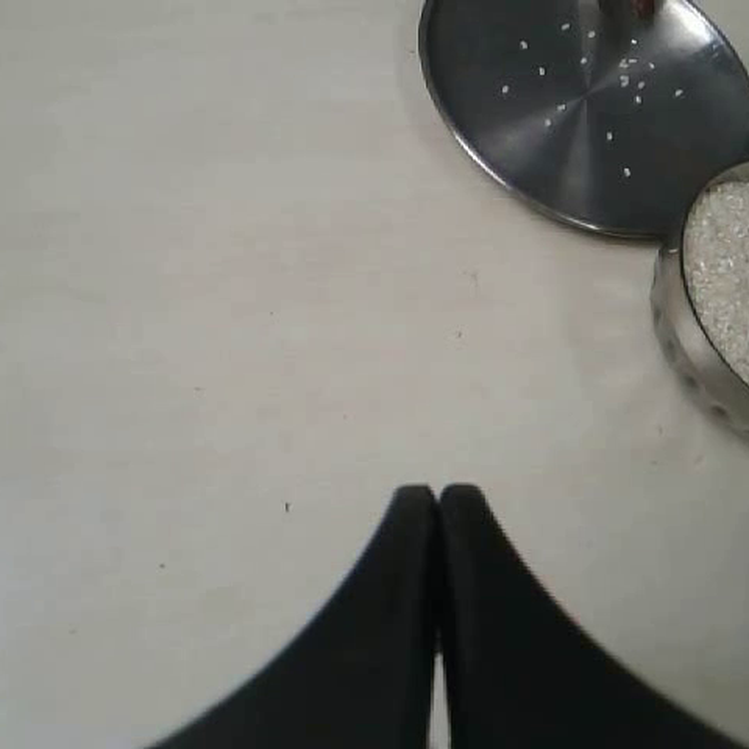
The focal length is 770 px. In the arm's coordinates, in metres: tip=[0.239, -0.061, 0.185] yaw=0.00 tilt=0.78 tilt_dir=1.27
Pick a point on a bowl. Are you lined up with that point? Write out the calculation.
Bowl: at (712, 392)
Where the gripper would land if lowered vertically: (287, 603)
Error right in the picture ≈ 0.167 m
Error up in the picture ≈ 0.084 m
Picture right, in the arm's axes = (cos(yaw), sin(yaw)) = (cos(0.00), sin(0.00)) = (1.000, 0.000)
Picture up, in the arm's axes = (-sin(yaw), cos(yaw)) = (0.000, 1.000)
Move = error right · picture right + error up · picture up = 0.167 · (1.000, 0.000) + 0.084 · (0.000, 1.000) = (0.167, 0.084) m
New position = tip + move = (0.239, -0.061) + (0.167, 0.084) = (0.406, 0.023) m
Distance to move = √(0.167² + 0.084²) = 0.187 m
Lined up (within 0.02 m)? 0.187 ≥ 0.02, so no
